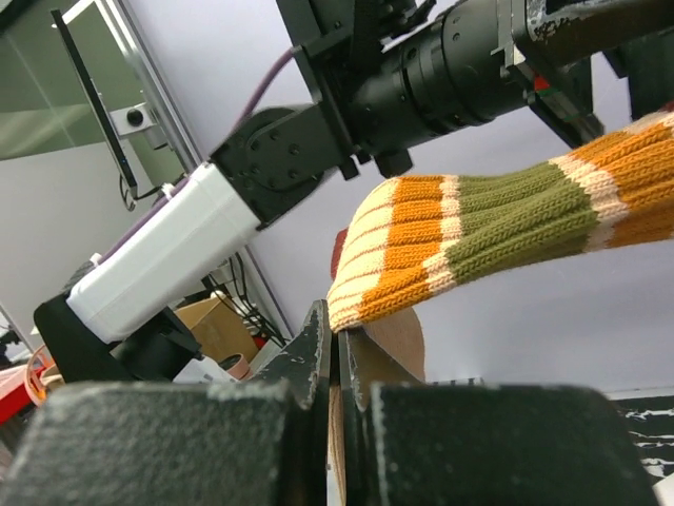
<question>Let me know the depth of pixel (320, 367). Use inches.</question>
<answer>Approx. 3.4 in.</answer>
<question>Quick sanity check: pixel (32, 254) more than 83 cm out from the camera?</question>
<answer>Yes.</answer>
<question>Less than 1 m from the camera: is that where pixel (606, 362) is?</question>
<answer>Yes.</answer>
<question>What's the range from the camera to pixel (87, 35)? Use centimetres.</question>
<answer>Approx. 237.4 cm.</answer>
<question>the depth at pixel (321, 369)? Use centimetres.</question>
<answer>Approx. 8.5 cm.</answer>
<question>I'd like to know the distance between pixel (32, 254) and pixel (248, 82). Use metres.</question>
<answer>Approx. 1.935 m.</answer>
